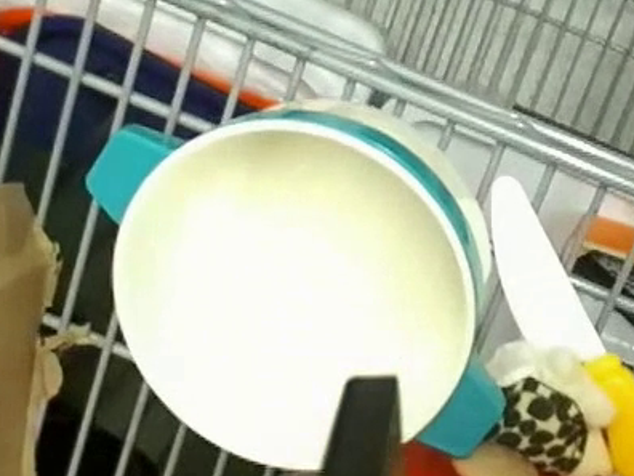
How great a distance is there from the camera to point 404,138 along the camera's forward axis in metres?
0.402

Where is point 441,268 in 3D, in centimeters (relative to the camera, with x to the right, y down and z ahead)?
(4.3, 1.1, 40.5)

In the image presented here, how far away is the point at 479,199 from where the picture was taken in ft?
1.409

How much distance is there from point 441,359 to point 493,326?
0.058m

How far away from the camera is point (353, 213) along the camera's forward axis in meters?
0.418

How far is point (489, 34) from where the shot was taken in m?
1.075

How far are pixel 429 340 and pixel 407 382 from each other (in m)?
0.019

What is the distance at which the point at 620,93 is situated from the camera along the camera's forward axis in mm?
1041

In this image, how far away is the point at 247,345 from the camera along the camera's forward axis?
17.69 inches

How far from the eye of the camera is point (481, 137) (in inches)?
17.42

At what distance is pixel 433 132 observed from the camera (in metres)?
0.437

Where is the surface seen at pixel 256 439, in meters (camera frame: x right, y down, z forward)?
(-0.021, 0.073, 0.428)

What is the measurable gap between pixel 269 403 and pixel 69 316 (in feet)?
0.348

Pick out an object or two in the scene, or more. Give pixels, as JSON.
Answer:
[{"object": "wire shelf", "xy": [613, 172]}]
